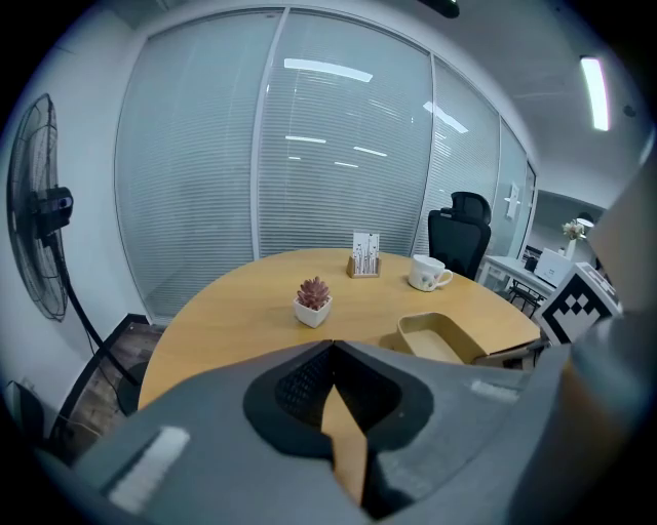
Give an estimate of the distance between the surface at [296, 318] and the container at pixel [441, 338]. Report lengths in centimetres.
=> 25.8 cm
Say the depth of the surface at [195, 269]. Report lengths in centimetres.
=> 78.1 cm
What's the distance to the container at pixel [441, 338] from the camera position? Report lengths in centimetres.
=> 21.6 cm
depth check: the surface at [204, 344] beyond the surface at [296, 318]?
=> no
